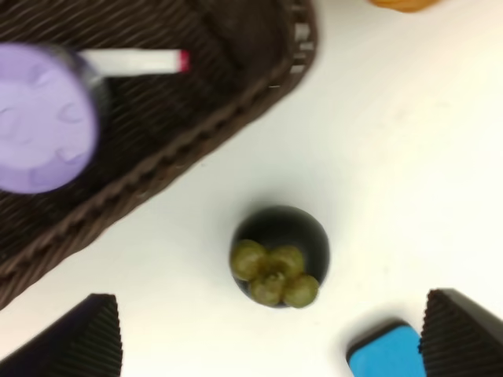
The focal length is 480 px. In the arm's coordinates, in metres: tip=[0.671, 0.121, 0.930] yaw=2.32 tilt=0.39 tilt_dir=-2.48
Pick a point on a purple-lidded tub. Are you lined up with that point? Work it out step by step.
Purple-lidded tub: at (49, 117)
Spot straight below the gripper: (252, 241)
Gap right in the picture ≈ -0.098 m
Gap up in the picture ≈ 0.067 m
Picture right, in the arm's axes = (cos(yaw), sin(yaw)) = (cos(2.32), sin(2.32)) = (-0.681, 0.732)
Picture up, in the arm's axes = (-sin(yaw), cos(yaw)) = (-0.732, -0.681)
Move = gap right × picture right + gap up × picture up = -0.098 × (-0.681, 0.732) + 0.067 × (-0.732, -0.681) = (0.018, -0.117) m
Target = tip + move = (0.671, 0.121) + (0.018, -0.117) = (0.689, 0.004) m
Length of the move = √(0.018² + (-0.117)²) = 0.118 m
Lined up (within 0.02 m)? 0.118 ≥ 0.02, so no
